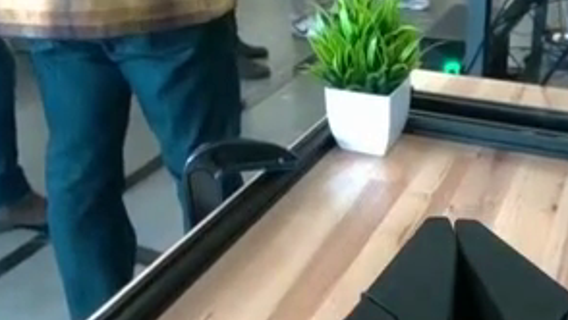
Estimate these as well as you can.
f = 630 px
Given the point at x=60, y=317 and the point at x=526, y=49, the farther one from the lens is the point at x=526, y=49.
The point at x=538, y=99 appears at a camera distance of 0.71 metres.
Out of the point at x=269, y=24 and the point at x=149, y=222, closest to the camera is the point at x=149, y=222.
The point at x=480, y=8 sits 1.67 metres from the camera.
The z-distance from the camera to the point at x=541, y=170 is 0.57 metres.
